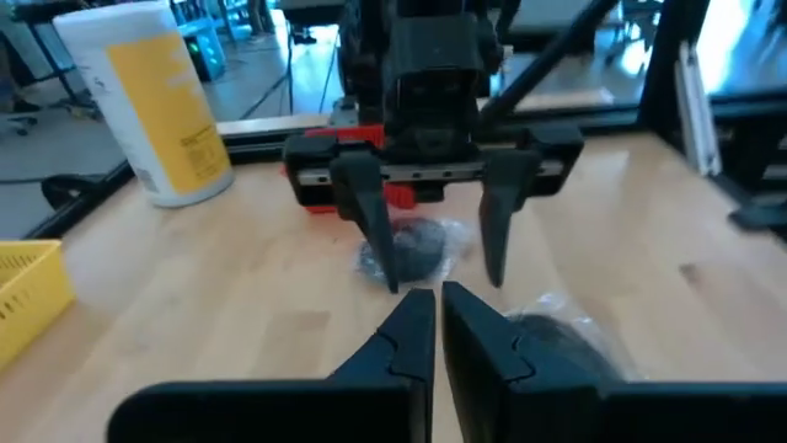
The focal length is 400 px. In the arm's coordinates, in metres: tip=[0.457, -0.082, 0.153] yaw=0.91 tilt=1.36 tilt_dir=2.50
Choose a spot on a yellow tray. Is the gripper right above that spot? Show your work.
Yellow tray: at (37, 293)
Spot straight below the gripper: below the image
Offset right in the image ≈ -0.325 m
Offset up in the image ≈ 0.165 m
Image right, in the arm's axes = (cos(yaw), sin(yaw)) = (cos(0.91), sin(0.91)) = (0.614, 0.790)
Image up, in the arm's axes = (-sin(yaw), cos(yaw)) = (-0.790, 0.614)
Move = offset right · image right + offset up · image up = -0.325 · (0.614, 0.790) + 0.165 · (-0.790, 0.614) = (-0.330, -0.155) m
Target = tip + move = (0.457, -0.082) + (-0.330, -0.155) = (0.127, -0.237) m
Length of the move = √((-0.330)² + (-0.155)²) = 0.365 m
Lined up (within 0.02 m)? 0.365 ≥ 0.02, so no
